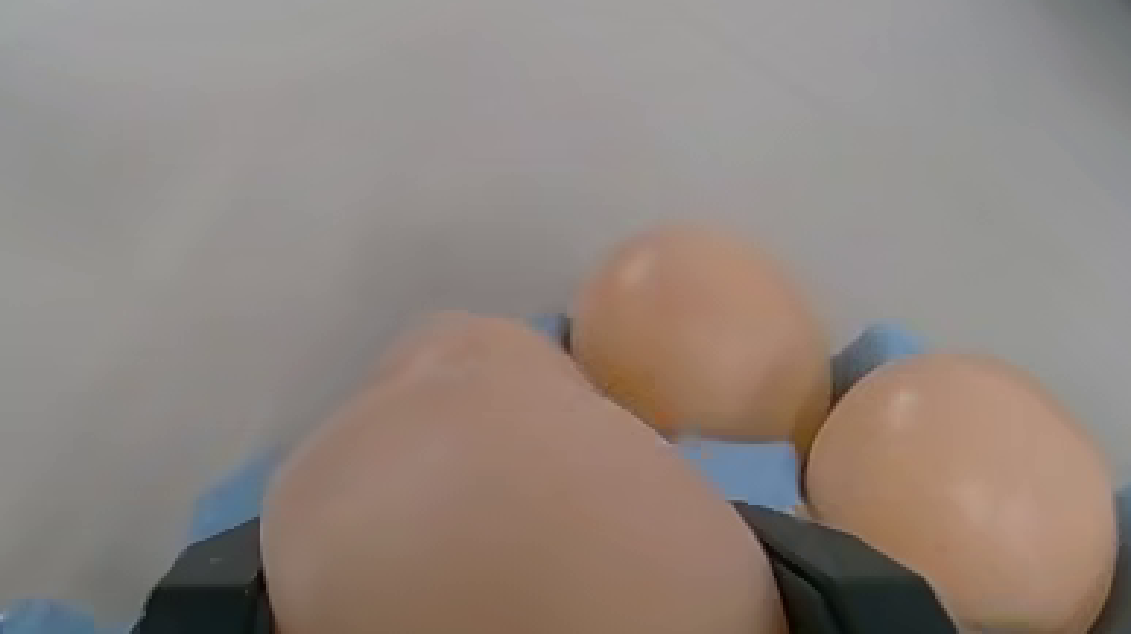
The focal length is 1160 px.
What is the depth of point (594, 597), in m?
0.071
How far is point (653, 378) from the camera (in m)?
0.181
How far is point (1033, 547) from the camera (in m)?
0.151
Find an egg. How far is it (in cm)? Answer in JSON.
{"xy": [945, 460], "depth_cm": 15.5}
